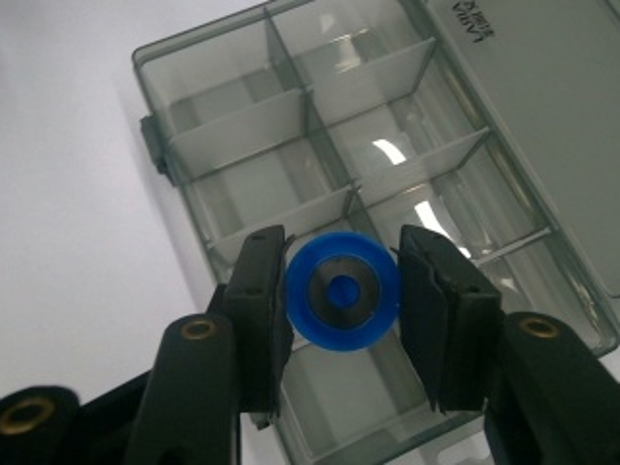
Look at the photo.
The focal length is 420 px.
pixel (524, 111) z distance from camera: 22 cm
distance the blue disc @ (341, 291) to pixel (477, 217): 14 cm
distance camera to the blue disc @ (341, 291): 9 cm
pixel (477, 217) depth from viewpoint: 21 cm
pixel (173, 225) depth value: 21 cm
